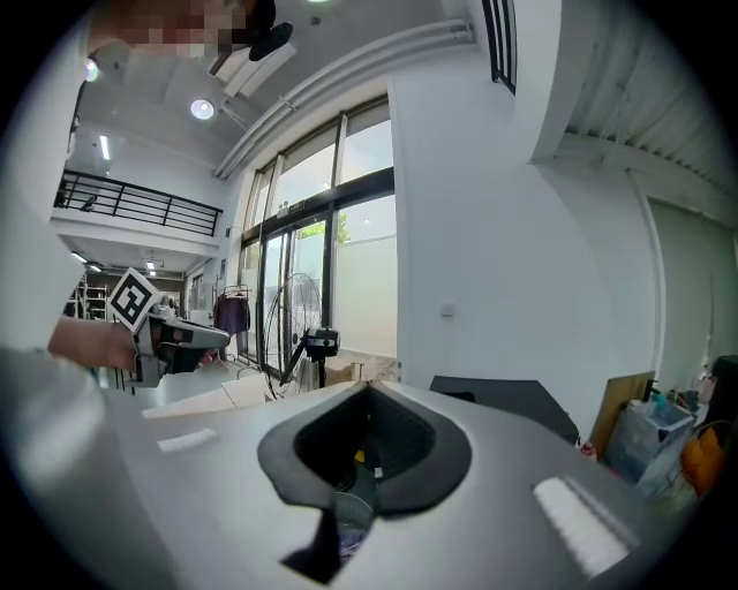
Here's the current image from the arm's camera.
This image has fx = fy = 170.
the spot at pixel (340, 281) depth estimate:
1.9 m.
nearer to lens (the spot at pixel (430, 153) / the spot at pixel (239, 287)):
The spot at pixel (430, 153).
camera-nearest of the spot at pixel (424, 225) and the spot at pixel (483, 304):
The spot at pixel (483, 304).
the spot at pixel (240, 259) camera range:
3.0 m.
